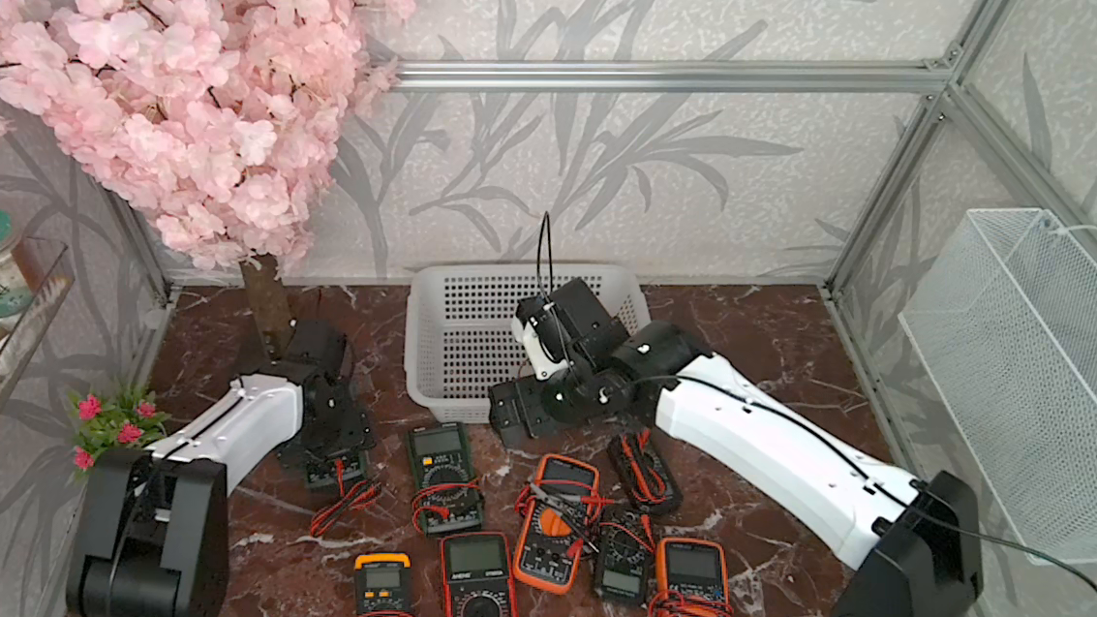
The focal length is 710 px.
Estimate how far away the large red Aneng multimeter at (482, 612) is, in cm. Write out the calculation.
Real size ≈ 8.5 cm
Edges: (447, 616), (518, 609)
Size in pixels = √((518 − 447)² + (616 − 609)²) = 71 px
Depth = focal length × real size ÷ size in pixels = 710 × 8.5 ÷ 71 = 85.0 cm
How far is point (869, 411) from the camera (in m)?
1.079
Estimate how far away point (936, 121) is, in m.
0.995
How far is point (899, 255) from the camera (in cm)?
112.2
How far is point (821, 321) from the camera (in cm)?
119.1
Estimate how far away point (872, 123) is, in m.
1.045
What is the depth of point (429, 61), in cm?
96.7
